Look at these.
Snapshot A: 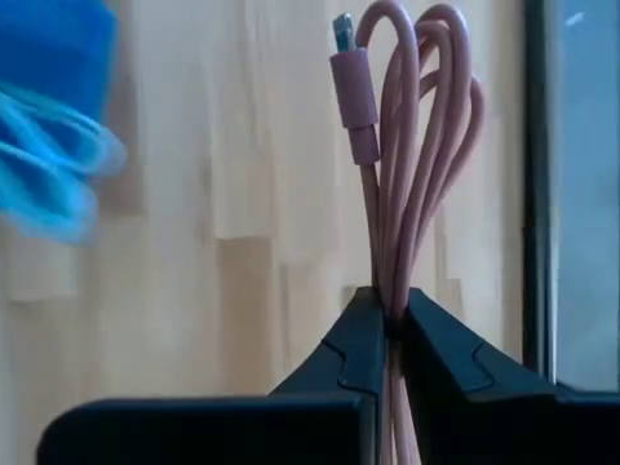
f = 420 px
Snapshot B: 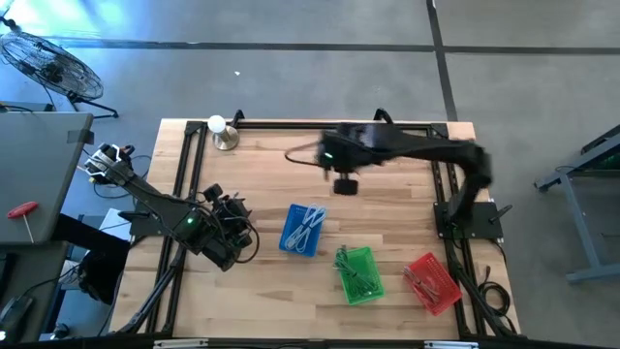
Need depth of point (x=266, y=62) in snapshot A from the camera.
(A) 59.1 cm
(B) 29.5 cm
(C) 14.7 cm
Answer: (B) 29.5 cm
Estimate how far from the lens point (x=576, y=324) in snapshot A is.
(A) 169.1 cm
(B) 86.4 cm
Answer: (A) 169.1 cm
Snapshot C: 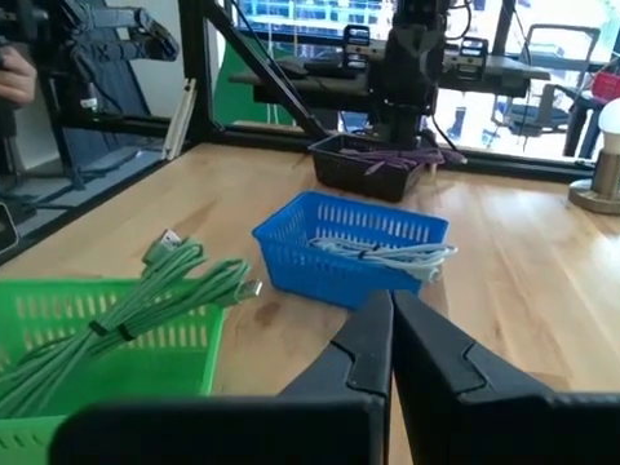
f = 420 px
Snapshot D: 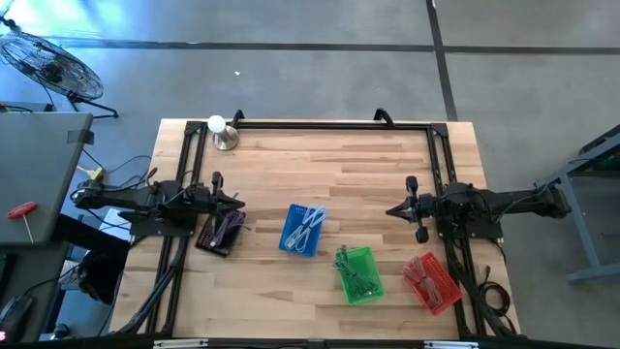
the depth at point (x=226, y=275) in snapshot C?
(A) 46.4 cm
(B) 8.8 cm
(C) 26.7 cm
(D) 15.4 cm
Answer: (C) 26.7 cm
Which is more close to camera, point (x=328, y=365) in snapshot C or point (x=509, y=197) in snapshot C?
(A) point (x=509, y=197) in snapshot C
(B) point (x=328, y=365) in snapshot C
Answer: (B) point (x=328, y=365) in snapshot C
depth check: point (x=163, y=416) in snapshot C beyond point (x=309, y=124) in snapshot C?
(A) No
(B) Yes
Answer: (A) No
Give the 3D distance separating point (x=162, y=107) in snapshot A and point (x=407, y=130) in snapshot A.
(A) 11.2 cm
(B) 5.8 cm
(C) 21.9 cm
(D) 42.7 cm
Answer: (C) 21.9 cm
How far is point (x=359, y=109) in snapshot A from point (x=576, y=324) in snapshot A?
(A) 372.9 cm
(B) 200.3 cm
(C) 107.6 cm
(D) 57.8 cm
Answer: (B) 200.3 cm
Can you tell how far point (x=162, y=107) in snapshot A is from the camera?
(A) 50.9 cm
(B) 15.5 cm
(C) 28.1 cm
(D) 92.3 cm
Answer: (C) 28.1 cm
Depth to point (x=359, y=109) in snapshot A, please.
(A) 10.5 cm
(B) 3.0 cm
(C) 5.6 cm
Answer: (A) 10.5 cm
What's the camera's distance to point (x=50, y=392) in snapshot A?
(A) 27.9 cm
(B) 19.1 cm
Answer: (A) 27.9 cm
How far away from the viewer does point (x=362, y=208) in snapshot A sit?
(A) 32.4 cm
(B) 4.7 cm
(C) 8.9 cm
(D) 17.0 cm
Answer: (A) 32.4 cm
